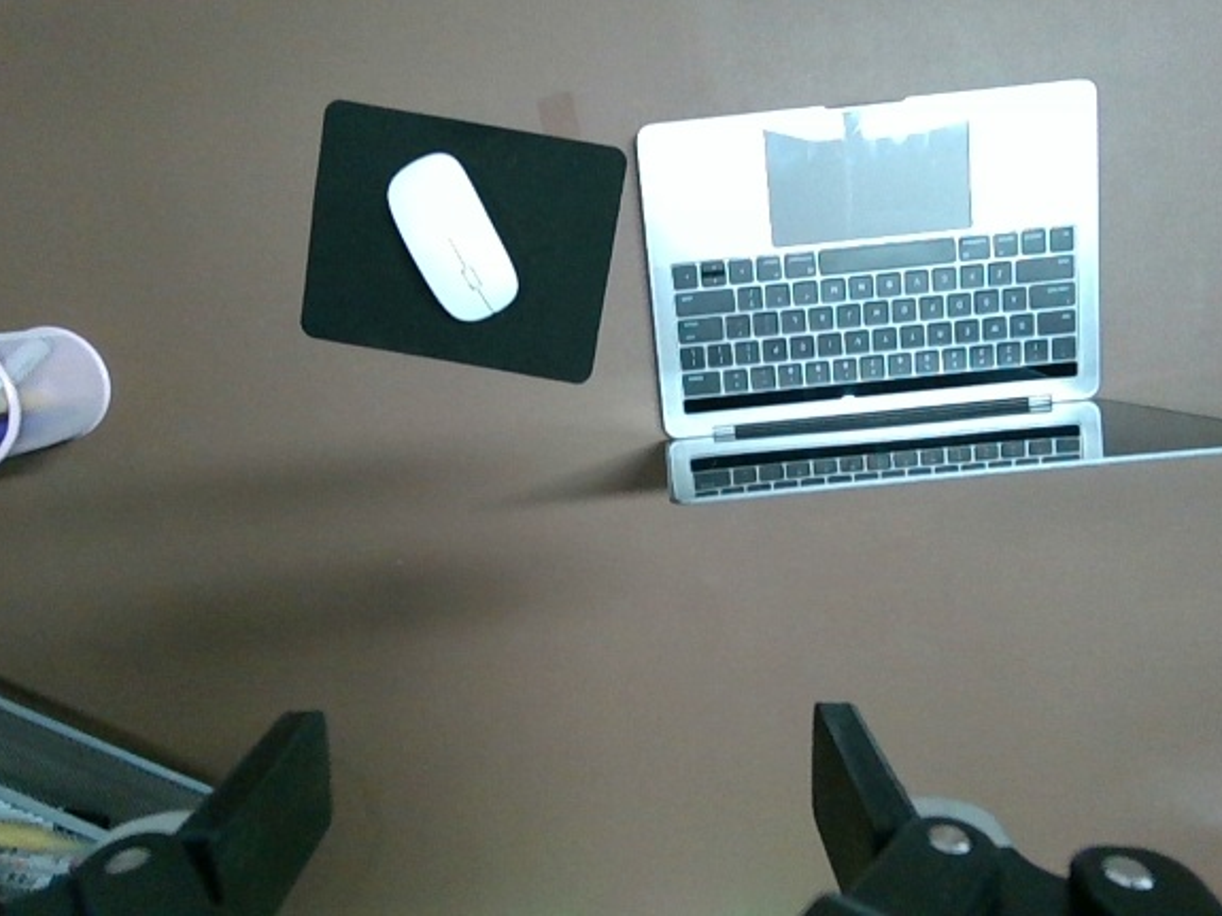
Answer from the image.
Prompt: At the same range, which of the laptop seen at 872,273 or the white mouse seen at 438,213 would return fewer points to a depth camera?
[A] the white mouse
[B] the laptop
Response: A

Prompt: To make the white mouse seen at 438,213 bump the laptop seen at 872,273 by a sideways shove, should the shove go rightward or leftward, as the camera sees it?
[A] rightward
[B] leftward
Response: A

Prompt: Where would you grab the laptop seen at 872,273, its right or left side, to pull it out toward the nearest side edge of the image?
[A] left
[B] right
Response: B

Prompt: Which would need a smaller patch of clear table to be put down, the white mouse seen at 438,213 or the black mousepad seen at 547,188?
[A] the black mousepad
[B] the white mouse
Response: B

